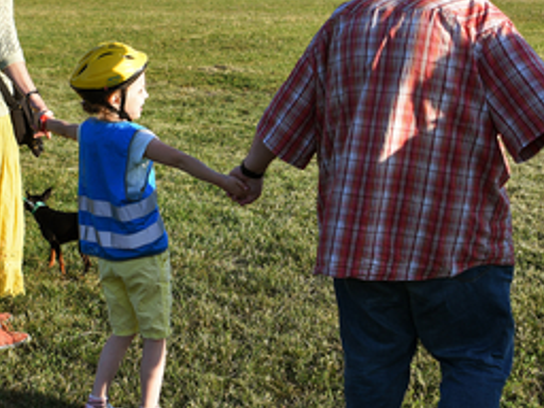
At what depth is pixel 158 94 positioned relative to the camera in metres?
13.7

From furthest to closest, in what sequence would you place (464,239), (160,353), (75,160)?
(75,160) > (160,353) > (464,239)

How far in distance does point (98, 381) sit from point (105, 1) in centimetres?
3314

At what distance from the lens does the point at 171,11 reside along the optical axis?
1168 inches

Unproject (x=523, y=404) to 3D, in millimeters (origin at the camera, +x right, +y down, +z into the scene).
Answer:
(1046, 850, 4406)

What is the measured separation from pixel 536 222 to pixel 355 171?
4.60 metres

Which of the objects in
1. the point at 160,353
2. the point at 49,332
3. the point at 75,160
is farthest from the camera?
the point at 75,160

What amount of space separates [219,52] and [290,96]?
623 inches

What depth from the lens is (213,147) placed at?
10.0 meters

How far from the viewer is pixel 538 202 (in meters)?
8.01

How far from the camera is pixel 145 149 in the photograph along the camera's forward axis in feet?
11.9

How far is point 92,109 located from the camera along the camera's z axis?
3.74 metres

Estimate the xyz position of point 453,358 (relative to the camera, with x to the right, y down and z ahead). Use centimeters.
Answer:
(56, 49, 325)

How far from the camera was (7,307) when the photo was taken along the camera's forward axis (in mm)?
5366

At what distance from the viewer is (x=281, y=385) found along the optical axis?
14.8ft

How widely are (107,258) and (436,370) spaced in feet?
5.78

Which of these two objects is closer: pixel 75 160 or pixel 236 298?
pixel 236 298

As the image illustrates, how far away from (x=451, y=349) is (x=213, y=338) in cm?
195

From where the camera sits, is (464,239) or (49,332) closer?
(464,239)

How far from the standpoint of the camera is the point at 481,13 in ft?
10.1

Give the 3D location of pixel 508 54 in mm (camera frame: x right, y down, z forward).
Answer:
(695, -451, 3062)

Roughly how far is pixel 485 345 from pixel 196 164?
3.71 feet
